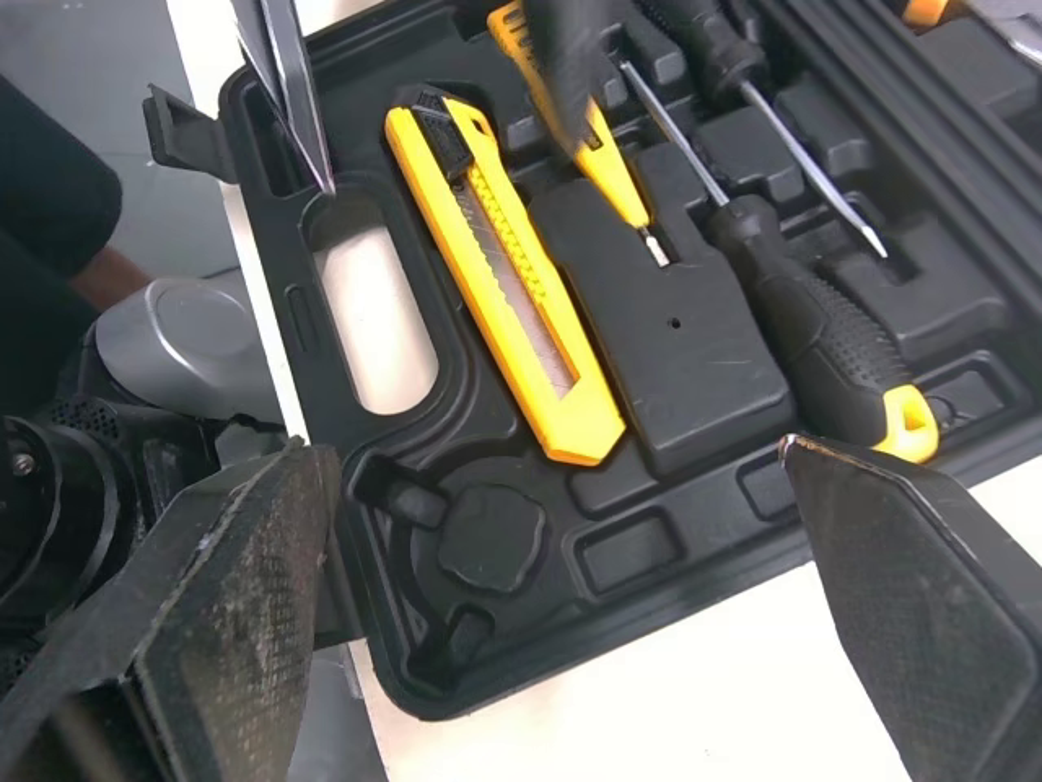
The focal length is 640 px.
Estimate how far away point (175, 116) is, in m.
0.201
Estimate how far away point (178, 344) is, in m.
0.347
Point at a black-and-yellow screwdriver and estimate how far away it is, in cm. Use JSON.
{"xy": [844, 367], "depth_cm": 15.3}
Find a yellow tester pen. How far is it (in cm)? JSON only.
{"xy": [443, 139], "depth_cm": 20.4}
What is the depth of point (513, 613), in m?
0.157
